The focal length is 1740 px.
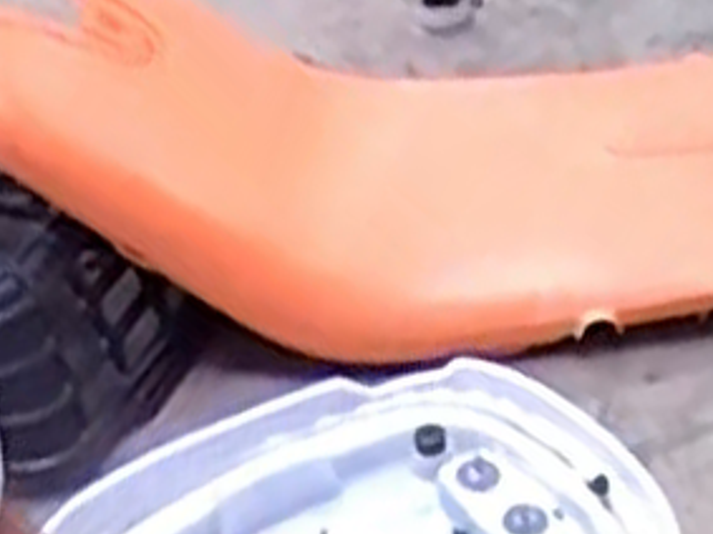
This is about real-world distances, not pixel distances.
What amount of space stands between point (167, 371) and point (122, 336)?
0.122ft

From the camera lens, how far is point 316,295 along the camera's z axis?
3.394 ft

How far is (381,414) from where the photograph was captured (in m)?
1.046

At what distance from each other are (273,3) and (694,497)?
0.625m

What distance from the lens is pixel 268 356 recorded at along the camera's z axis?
3.630ft

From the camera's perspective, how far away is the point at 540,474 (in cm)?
100.5

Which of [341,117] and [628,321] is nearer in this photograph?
[628,321]

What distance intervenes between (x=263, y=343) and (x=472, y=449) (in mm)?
164

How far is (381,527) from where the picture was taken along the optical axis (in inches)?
39.17

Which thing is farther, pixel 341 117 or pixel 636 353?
pixel 341 117

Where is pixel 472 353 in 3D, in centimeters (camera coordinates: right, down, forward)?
(7.1, 5.3, 106.0)

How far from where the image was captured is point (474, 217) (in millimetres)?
1216

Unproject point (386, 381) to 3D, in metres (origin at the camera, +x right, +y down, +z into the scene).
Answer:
(0.018, 0.070, 1.060)

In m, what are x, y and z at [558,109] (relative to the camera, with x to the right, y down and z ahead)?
(0.140, -0.109, 1.214)

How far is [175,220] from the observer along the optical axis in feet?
3.422

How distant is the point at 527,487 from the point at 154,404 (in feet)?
0.816

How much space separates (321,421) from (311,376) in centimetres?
4.0

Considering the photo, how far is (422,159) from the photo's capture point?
1.254 m

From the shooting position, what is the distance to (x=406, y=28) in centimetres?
138.7

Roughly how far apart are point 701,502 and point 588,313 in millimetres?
136
